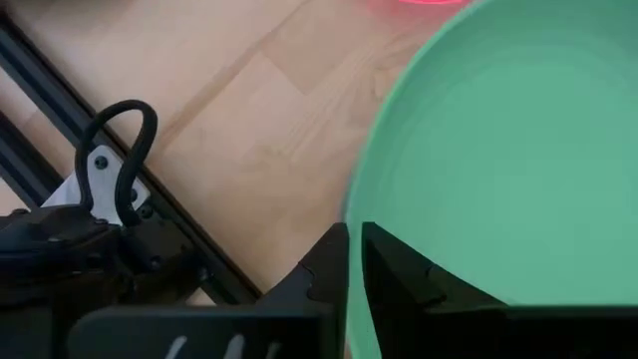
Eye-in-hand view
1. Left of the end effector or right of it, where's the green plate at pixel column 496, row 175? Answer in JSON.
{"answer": "right"}
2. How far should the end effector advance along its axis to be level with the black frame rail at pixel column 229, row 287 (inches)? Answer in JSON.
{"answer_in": 3.3}
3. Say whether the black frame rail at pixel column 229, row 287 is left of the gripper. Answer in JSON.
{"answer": true}
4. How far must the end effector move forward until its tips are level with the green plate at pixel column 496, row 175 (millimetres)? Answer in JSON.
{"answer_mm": 96}
